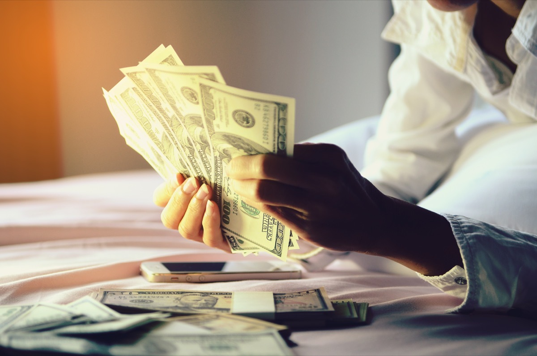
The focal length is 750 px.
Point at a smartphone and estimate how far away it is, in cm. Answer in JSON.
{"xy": [218, 270], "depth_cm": 56.9}
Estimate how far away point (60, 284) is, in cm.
53.4
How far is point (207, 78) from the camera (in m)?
0.47
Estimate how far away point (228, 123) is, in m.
0.47
